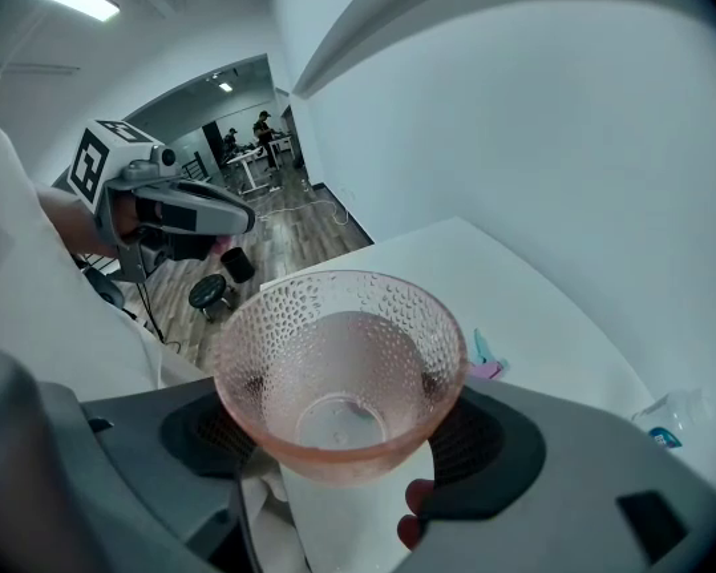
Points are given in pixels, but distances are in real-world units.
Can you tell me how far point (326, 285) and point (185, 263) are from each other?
3.041m

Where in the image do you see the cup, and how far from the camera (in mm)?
[342,363], 98 mm

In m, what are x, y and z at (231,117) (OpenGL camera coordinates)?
(-2.823, 3.833, -3.202)

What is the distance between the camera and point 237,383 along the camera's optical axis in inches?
2.54

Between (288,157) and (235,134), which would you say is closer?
(235,134)

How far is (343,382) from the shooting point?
99mm

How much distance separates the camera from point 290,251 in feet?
6.323

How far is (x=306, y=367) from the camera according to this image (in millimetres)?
93

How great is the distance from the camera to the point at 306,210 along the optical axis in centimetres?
253.0

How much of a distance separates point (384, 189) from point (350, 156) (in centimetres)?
64.3

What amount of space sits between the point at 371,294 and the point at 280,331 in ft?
0.141

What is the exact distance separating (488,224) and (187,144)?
224.18 inches

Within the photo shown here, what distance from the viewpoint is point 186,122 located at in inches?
107.30

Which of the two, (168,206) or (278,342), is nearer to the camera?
(278,342)

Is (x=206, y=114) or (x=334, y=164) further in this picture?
(x=206, y=114)

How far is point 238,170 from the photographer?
4.046 meters

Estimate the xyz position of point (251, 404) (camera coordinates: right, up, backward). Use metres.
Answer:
(-0.042, -0.049, -0.069)

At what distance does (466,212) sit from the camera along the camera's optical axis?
0.590m
